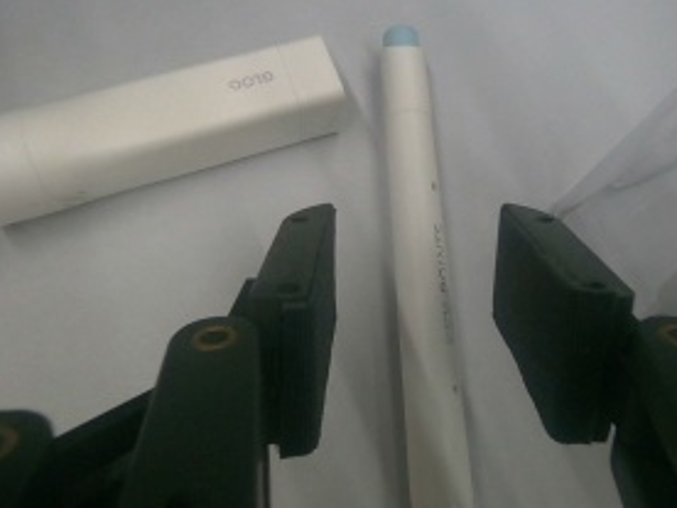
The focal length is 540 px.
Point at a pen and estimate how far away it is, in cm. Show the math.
Location: (425, 288)
Edge pixels: (392, 271), (448, 265)
Size in the image = sqrt((448 - 392)^2 + (271 - 265)^2) = 56 px
Actual size ≈ 1.3 cm
Distance = focal length * actual size / size in the image = 540 * 1.3 / 56 = 12.5 cm
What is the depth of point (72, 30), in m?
0.151
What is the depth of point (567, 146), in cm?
15.1
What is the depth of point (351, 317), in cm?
12.9
